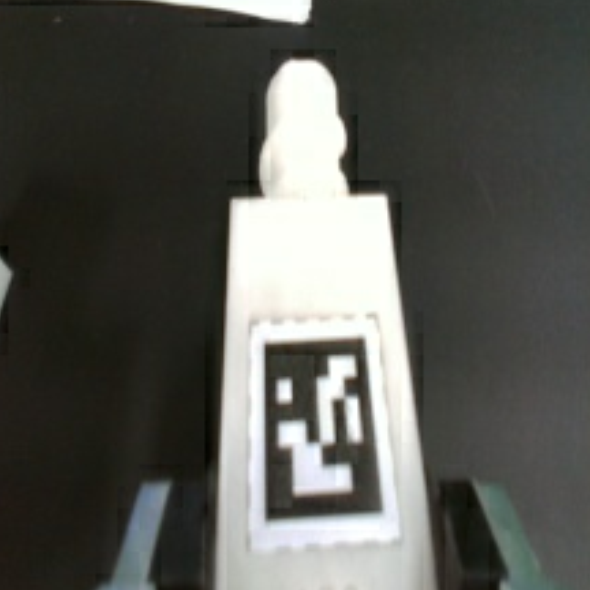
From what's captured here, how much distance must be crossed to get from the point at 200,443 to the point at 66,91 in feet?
0.32

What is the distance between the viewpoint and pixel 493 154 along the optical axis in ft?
0.50

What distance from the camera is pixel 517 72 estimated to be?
169 millimetres

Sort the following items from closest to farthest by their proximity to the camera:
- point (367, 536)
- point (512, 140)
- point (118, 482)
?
point (367, 536) < point (118, 482) < point (512, 140)

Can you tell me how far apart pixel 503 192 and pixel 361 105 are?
0.05m

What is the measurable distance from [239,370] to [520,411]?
8.1cm

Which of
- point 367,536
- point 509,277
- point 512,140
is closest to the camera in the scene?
point 367,536

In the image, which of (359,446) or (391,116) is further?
(391,116)

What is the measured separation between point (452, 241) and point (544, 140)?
4.9 cm

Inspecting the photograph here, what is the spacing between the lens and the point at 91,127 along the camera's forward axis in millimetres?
152

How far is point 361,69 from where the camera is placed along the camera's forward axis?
0.17m

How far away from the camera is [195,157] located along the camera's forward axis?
0.15 meters

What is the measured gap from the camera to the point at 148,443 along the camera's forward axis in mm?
111

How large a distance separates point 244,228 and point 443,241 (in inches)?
2.89

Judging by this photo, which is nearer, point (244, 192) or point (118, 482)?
point (118, 482)

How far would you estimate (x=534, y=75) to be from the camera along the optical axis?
0.17 m

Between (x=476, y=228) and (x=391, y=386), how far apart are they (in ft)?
0.25

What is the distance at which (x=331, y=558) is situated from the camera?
0.228 ft

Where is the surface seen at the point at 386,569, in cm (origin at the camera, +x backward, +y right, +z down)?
(-6.9, 1.5, 2.5)

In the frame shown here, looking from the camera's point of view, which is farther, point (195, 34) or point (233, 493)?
point (195, 34)

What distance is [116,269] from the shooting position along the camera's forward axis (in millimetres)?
131

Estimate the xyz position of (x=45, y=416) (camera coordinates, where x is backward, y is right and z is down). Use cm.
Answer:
(-11.3, -6.5, 1.8)

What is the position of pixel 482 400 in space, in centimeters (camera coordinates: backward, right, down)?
(-11.9, 5.1, 1.6)
